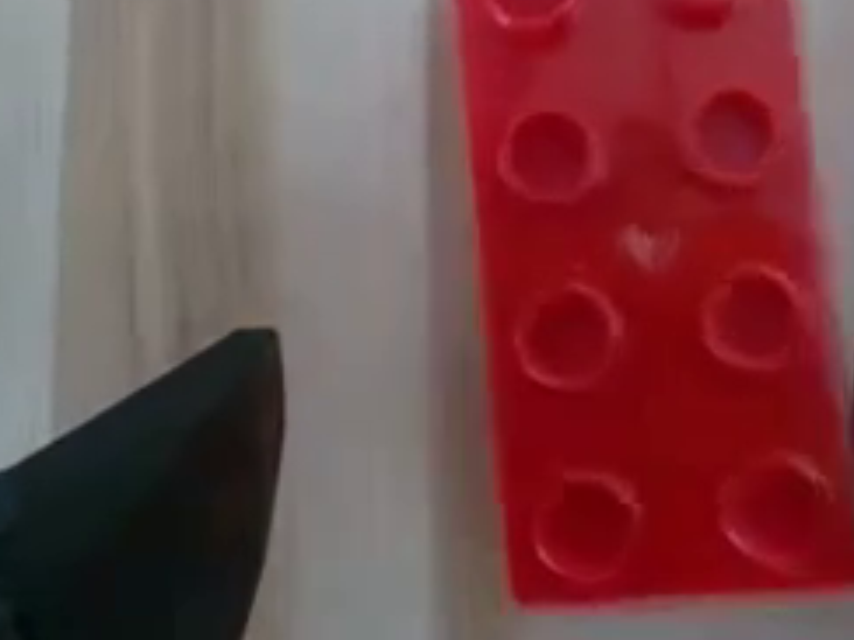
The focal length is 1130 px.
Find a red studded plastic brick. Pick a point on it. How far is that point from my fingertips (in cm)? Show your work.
Where the fingertips would meet: pixel (578, 380), depth: about 10.9 cm
Red studded plastic brick: pixel (656, 309), depth: about 9.4 cm
Forward = object depth - fingertip depth = 9.4 - 10.9 = -1.5 cm
Right of the fingertips: about 0.5 cm
Down from the fingertips: about -0.8 cm
Total distance = sqrt(forward^2 + right^2 + down^2) = sqrt((-1.5)^2 + 0.5^2 + (-0.8)^2) = 1.8 cm
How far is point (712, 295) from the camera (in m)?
0.093
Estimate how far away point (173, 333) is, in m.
0.120
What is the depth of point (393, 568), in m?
0.113
